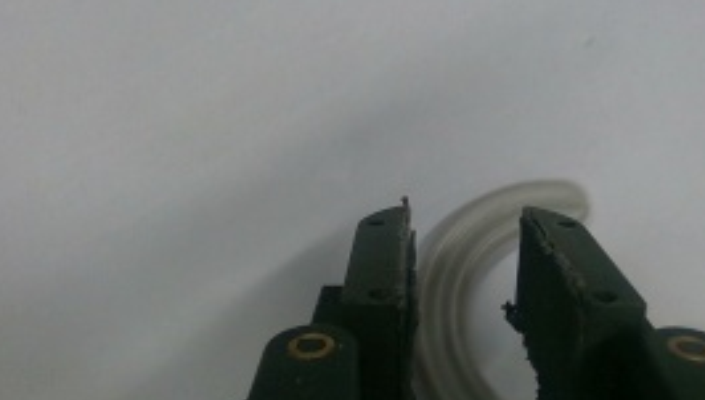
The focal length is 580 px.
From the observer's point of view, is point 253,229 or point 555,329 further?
point 253,229

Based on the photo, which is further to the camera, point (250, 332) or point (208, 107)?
point (208, 107)

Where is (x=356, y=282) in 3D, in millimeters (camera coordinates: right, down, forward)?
(1, 12, 81)

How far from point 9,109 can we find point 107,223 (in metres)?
0.04

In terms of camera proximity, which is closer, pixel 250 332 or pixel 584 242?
pixel 584 242

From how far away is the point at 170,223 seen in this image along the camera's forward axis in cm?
13.9

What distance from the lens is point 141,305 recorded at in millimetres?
131

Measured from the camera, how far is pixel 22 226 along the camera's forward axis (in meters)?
0.14

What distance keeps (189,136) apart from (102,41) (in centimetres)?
4.1

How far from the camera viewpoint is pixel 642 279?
0.395 ft

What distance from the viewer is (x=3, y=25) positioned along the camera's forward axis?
0.554 ft

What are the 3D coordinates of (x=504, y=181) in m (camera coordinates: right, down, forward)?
(0.036, -0.004, 0.134)

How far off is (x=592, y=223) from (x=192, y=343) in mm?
93

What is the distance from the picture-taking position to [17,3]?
172 mm

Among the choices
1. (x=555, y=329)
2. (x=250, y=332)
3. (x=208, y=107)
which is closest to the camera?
(x=555, y=329)

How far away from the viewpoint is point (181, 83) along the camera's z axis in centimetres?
15.5

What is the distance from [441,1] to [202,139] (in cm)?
7.3

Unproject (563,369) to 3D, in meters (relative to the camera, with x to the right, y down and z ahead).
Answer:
(0.029, 0.023, 0.076)

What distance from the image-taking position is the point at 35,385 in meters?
0.13

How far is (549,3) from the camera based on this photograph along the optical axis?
6.04 inches

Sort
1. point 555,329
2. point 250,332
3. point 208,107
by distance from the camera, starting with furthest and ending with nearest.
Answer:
1. point 208,107
2. point 250,332
3. point 555,329

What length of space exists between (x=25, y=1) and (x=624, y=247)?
172 mm

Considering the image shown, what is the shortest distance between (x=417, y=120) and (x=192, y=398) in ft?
0.27
